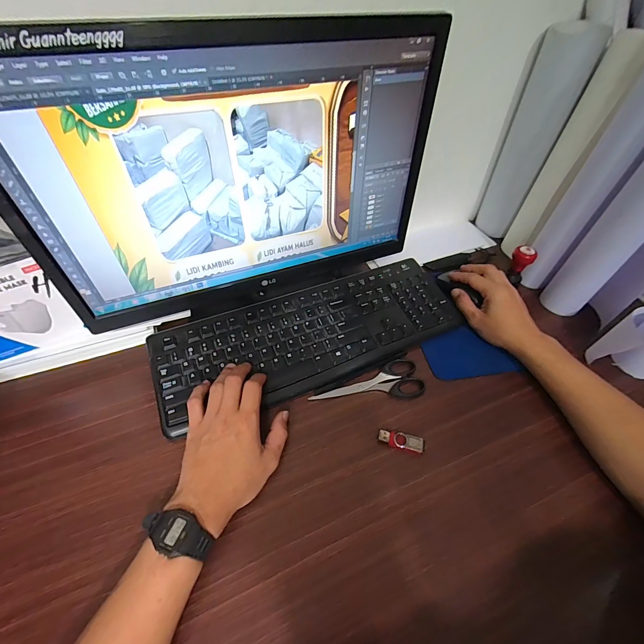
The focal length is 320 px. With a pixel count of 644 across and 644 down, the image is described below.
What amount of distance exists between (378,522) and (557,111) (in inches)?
24.04

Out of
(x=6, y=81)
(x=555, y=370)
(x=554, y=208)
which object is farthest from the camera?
(x=554, y=208)

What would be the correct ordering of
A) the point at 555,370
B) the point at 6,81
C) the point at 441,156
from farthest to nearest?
the point at 441,156 > the point at 555,370 > the point at 6,81

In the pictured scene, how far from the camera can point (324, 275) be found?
0.545m

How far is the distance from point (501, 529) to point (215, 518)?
303 mm

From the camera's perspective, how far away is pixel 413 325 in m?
0.480

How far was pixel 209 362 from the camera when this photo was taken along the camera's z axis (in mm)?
420

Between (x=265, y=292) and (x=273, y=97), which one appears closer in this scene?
(x=273, y=97)

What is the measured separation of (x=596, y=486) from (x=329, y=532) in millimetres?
308

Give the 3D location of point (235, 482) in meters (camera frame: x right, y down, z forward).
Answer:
(-0.085, 0.158, 0.316)

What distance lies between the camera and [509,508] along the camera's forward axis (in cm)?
35.5

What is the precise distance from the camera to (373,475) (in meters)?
0.358

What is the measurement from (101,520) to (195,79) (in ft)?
1.401

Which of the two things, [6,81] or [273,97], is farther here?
[273,97]

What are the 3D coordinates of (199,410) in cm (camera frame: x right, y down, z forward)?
(-13.5, 9.8, 35.4)

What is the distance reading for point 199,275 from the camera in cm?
39.0

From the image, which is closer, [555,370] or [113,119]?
[113,119]

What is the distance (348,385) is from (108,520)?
297mm

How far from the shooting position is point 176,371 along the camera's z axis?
409 millimetres

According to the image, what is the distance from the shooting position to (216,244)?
0.371 m

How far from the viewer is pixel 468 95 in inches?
22.84

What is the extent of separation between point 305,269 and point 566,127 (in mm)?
449

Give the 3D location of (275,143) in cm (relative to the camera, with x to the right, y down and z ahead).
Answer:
(-4.7, -18.1, 32.4)
